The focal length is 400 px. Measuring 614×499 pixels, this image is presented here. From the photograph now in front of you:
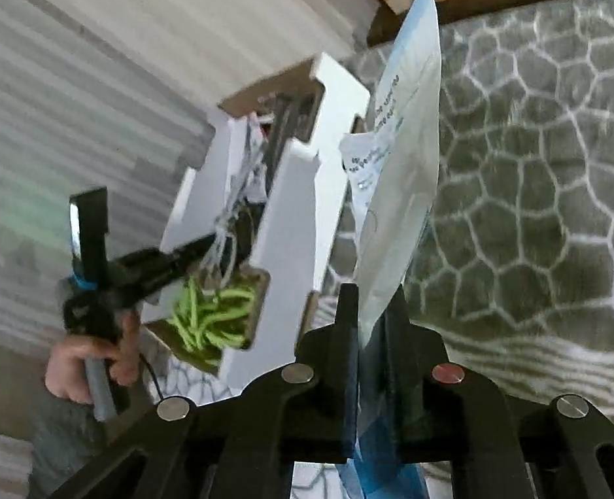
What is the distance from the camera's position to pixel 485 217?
0.726 feet

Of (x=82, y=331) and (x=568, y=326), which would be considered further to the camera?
(x=82, y=331)

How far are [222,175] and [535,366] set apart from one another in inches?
14.06

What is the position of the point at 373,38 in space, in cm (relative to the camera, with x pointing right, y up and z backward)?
(11.9, 40.0, -68.1)

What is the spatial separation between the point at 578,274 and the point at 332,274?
0.173 metres

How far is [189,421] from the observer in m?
0.074

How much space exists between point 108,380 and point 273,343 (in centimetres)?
20.4

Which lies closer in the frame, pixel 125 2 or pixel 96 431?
pixel 96 431

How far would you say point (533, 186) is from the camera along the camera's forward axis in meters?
0.203

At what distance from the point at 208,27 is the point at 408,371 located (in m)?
0.584

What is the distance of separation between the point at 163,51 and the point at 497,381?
1.753ft

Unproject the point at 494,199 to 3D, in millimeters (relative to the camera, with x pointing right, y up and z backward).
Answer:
(112, 28, -220)

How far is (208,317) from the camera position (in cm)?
30.7

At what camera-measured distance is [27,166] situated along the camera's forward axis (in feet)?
1.695

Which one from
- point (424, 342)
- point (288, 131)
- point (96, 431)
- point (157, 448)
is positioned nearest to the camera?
point (157, 448)

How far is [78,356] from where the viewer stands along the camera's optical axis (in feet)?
1.077

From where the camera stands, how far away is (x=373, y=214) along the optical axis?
12.7 centimetres

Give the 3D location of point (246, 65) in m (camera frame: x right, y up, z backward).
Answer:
(-0.102, 0.280, -0.574)

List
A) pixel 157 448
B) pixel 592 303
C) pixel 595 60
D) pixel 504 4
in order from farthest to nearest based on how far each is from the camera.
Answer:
pixel 504 4, pixel 595 60, pixel 592 303, pixel 157 448

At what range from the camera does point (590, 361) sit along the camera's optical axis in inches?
6.03

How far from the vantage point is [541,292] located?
18.4 centimetres

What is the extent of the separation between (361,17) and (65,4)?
1.820 ft

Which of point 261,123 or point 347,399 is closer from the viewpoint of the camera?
point 347,399
